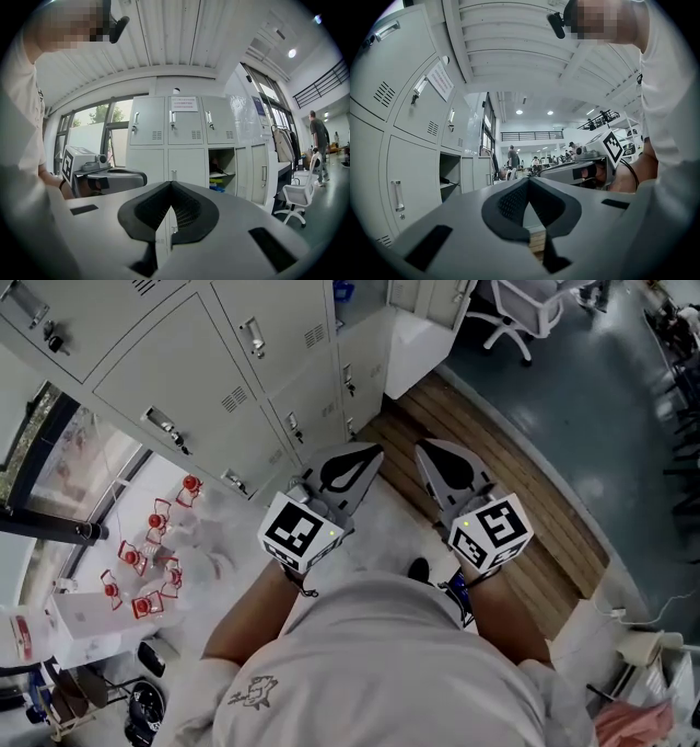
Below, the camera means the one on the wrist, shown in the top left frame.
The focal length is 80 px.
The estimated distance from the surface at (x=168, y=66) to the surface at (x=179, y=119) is 1.328 meters.
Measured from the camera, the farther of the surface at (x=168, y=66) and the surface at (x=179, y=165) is the surface at (x=168, y=66).
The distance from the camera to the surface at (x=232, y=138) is 0.606 meters.
